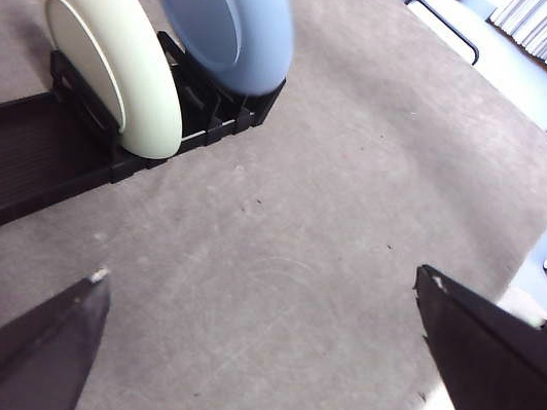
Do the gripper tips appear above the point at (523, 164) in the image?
No.

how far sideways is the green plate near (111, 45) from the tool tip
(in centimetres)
Best guess: 10.7 centimetres left.

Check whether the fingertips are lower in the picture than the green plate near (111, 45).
Yes.

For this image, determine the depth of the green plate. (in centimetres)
About 32.7 centimetres.

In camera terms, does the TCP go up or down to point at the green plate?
Up, toward the green plate.

